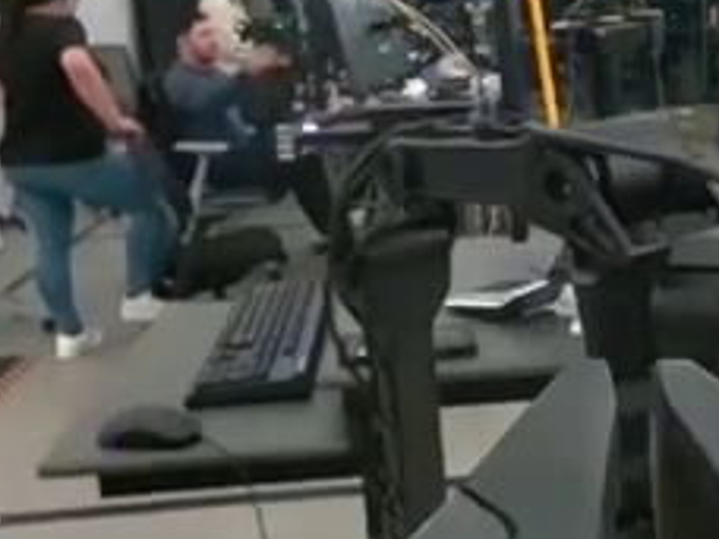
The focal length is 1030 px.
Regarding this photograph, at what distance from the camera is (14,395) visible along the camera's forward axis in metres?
4.232

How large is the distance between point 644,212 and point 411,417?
31.1 centimetres

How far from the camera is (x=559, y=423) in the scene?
8.7 centimetres

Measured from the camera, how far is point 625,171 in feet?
1.580

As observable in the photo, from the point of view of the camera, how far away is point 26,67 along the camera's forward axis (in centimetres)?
410.8

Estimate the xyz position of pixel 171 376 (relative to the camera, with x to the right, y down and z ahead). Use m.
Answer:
(-0.242, 0.143, 1.454)

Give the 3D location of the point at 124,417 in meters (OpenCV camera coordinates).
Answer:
(-0.272, 0.176, 1.307)

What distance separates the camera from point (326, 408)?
131.8 centimetres

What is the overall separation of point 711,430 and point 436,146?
52.9 cm

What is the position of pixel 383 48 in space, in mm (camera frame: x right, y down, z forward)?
(103, -854, 3988)

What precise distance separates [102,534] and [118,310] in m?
1.885

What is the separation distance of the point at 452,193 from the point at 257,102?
4.082 m

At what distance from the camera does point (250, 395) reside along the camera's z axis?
4.485 feet

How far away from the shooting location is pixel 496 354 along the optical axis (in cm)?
122.5

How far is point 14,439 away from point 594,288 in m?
3.588

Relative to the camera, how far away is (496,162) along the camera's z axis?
55.8 centimetres

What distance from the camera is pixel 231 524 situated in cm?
305.6
